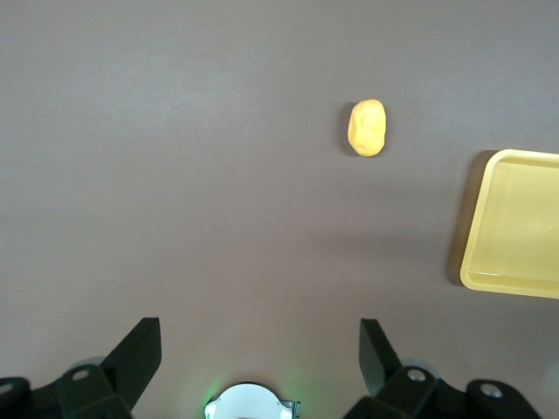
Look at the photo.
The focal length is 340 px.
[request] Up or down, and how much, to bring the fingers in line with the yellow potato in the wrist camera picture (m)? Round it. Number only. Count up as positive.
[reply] +0.17
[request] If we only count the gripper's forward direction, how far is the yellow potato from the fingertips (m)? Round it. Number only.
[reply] 0.36
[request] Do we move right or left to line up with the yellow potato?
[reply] right
